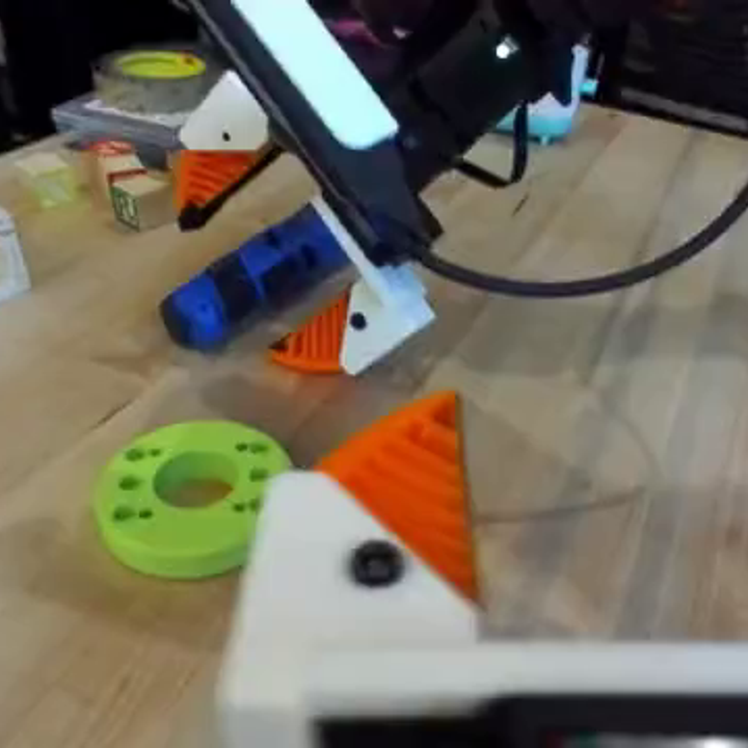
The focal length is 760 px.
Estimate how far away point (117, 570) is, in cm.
33.3
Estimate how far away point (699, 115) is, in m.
1.78
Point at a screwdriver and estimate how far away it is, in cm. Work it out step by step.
Position in the image: (258, 281)
Edge pixels: (229, 251), (273, 317)
Size in pixels = sqrt((273 - 229)^2 + (317 - 251)^2) = 79 px
Real size ≈ 5.1 cm
Depth = focal length * real size / size in pixels = 760 * 5.1 / 79 = 49.1 cm
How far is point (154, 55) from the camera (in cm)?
72.7
